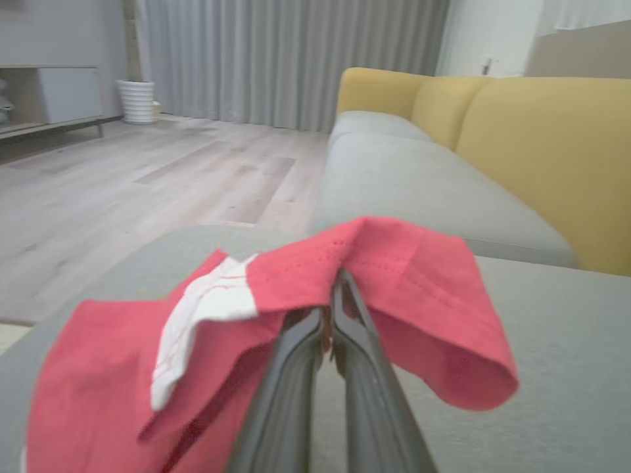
Which is further into the scene, the garment seen at (404, 276) or the spot at pixel (286, 61)? The spot at pixel (286, 61) is the more distant one.
Is distance camera to the spot at pixel (626, 341) smaller than 20 centimeters? Write 1 for yes and 0 for no. 0
How far from the camera would you say the spot at pixel (531, 228) is? Around 66.8 centimeters.
The spot at pixel (54, 238) or the spot at pixel (434, 114), farther from camera? It's the spot at pixel (434, 114).
